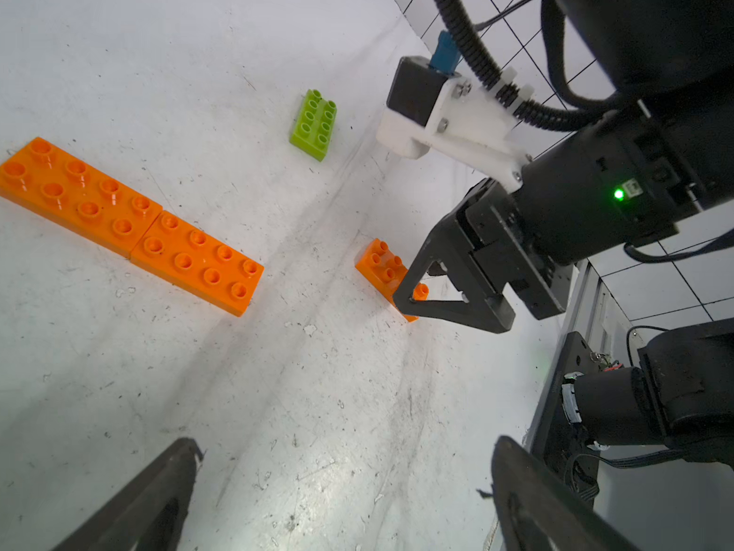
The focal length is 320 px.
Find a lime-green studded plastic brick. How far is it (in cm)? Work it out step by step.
Position in the image: (311, 137)
Opposite edges: (297, 118), (332, 130)
Apparent span = √((332 - 297)² + (130 - 118)²) = 37 px
True span ≈ 3.1 cm
Distance = focal length · true span / apparent span = 320 · 3.1 / 37 = 26.8 cm
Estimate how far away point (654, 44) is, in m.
0.102
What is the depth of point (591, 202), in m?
0.143
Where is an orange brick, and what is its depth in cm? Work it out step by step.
Position in the image: (45, 180)
Opposite edges: (59, 224), (88, 165)
Apparent span = √((88 - 59)² + (224 - 165)²) = 66 px
True span ≈ 3.0 cm
Distance = focal length · true span / apparent span = 320 · 3.0 / 66 = 14.5 cm
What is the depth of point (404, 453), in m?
0.206
